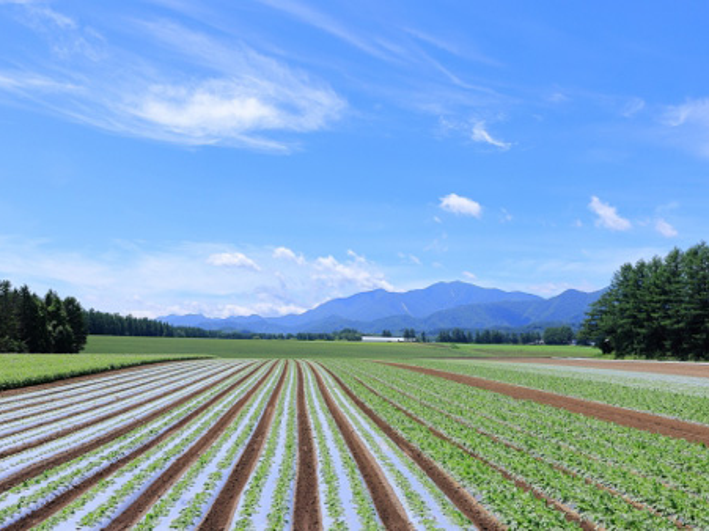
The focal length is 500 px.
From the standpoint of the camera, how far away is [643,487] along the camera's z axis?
467 inches

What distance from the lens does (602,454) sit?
50.3 feet

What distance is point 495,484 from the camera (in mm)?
12059

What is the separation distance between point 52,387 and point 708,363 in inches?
3009

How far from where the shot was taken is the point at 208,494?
11.0 metres

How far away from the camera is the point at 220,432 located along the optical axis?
17.9 meters

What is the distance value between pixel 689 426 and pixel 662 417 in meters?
2.40

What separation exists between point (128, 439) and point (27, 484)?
17.6ft

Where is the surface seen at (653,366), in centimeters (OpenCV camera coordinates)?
(3623, 1238, 6336)

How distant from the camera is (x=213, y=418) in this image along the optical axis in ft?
68.6

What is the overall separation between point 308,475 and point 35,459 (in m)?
7.61

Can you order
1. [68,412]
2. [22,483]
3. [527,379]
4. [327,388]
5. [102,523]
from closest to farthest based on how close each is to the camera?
[102,523] → [22,483] → [68,412] → [327,388] → [527,379]

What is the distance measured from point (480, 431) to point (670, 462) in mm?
6058

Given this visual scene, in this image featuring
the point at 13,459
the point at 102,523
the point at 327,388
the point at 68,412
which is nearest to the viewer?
the point at 102,523

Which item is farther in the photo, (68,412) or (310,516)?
(68,412)

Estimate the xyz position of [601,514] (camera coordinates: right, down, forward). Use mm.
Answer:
(4858, 4934, 10232)

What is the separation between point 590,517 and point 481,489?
234 cm

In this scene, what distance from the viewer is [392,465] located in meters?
13.8

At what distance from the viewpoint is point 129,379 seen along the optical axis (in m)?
37.6

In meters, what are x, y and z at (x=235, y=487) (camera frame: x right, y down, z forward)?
(-2.82, 5.21, 11.65)

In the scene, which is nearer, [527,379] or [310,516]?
[310,516]

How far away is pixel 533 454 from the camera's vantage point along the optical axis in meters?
15.2

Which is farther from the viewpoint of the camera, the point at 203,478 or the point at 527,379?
the point at 527,379
